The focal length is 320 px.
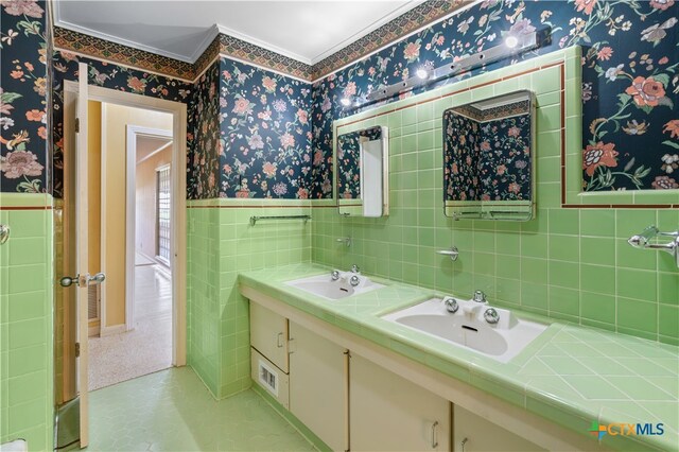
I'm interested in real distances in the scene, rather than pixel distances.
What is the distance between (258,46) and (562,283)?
2.39m

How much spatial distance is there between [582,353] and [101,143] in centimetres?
414

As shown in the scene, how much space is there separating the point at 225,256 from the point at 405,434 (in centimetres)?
155

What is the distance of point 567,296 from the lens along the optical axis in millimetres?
1319

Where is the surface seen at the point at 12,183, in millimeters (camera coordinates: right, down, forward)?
(-1265, -166, 1229)

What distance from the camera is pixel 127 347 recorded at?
3.03 meters

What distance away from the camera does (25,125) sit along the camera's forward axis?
4.09ft

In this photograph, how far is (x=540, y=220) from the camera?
4.56 feet

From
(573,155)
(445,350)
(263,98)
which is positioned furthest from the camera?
(263,98)

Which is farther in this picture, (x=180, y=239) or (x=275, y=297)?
(x=180, y=239)

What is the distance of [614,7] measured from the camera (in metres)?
1.20

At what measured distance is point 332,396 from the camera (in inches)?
62.8

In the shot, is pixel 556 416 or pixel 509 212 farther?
pixel 509 212

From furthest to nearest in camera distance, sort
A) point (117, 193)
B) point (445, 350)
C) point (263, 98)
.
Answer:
1. point (117, 193)
2. point (263, 98)
3. point (445, 350)

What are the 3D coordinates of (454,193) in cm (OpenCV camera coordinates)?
(60, -17, 167)

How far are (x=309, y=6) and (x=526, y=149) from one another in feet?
4.88

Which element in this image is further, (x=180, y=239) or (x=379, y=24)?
(x=180, y=239)

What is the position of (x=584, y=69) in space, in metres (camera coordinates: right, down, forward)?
(0.98, -0.63, 1.28)

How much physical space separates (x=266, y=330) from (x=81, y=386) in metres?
1.04

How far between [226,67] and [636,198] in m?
2.34

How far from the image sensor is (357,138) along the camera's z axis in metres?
2.19

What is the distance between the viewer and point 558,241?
4.39ft

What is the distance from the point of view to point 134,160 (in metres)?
3.47
